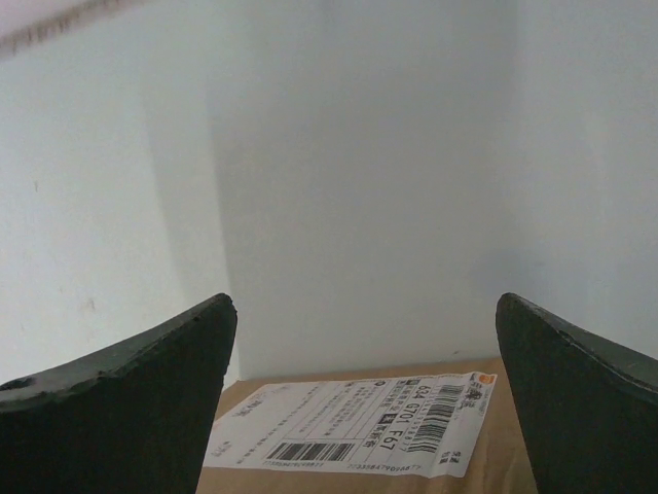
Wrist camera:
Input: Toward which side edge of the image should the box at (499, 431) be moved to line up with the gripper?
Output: Left
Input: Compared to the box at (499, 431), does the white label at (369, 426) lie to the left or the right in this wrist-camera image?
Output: Left
